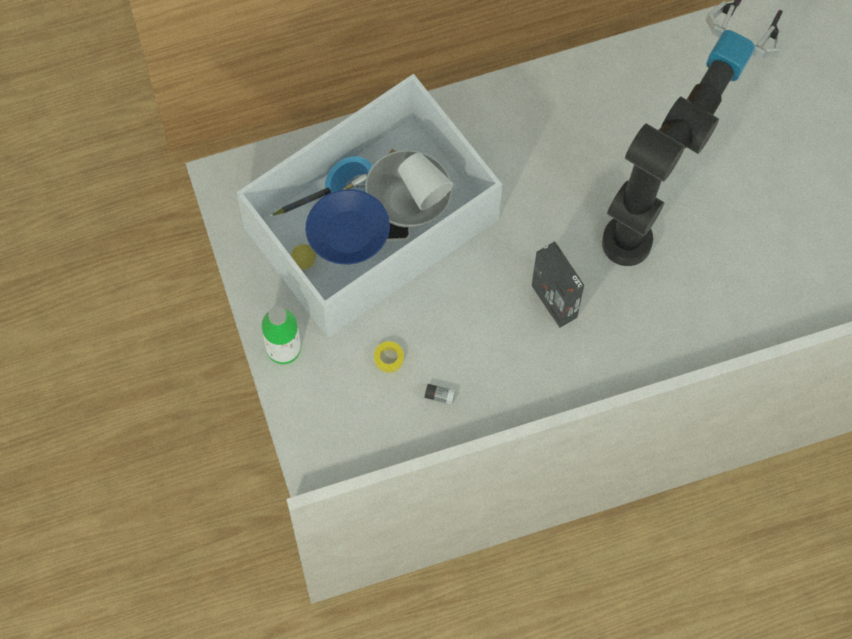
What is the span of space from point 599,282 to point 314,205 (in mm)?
532

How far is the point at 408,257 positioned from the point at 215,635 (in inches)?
41.26

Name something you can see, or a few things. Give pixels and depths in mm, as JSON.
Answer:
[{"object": "ball", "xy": [303, 256], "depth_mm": 3953}, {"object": "bottle", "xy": [281, 335], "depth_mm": 3804}]

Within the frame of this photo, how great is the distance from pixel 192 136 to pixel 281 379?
102.7cm

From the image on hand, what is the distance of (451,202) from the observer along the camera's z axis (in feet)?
13.233

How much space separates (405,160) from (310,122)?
3.035ft

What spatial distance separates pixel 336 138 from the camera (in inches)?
154.55

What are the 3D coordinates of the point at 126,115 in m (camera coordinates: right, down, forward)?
(-0.651, -0.444, 4.852)

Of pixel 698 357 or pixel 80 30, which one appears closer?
pixel 698 357

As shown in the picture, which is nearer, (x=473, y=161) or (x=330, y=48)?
(x=473, y=161)

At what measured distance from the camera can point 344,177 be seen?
402.1 cm

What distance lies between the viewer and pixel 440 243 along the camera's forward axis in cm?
391.9

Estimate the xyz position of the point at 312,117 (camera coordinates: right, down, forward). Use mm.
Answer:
(-248, -440, 4852)

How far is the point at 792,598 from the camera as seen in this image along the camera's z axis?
177.93 inches

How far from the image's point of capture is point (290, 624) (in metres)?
4.499

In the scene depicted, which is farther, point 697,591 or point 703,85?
point 697,591

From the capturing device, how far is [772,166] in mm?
4061

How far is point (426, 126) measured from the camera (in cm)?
404.2
